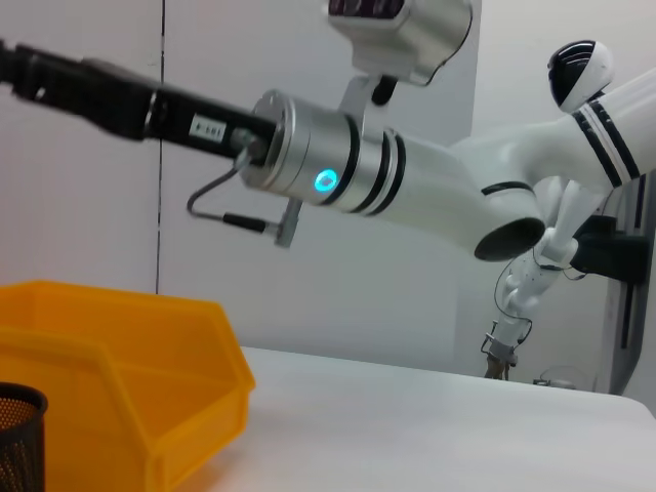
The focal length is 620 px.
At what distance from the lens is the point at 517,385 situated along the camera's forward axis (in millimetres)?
699

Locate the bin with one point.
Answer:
(123, 379)

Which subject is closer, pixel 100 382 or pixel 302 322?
pixel 100 382

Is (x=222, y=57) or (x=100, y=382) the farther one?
(x=222, y=57)

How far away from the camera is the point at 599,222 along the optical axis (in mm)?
1946

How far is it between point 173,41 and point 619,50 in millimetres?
1868

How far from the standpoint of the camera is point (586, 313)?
86.68 inches

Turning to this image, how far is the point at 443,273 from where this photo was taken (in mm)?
771

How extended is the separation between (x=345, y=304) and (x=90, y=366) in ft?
1.499

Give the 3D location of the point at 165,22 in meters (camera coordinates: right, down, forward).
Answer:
(-0.199, -0.290, 0.804)

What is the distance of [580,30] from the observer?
2179mm

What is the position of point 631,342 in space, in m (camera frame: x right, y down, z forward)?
(0.928, 0.282, 1.886)

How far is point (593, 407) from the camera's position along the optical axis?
25.37 inches

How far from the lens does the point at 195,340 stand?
49.1cm

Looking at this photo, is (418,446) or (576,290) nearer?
(418,446)

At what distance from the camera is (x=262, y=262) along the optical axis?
2.662ft

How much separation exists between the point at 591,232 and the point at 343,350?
1404 millimetres

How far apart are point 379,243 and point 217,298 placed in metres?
0.227
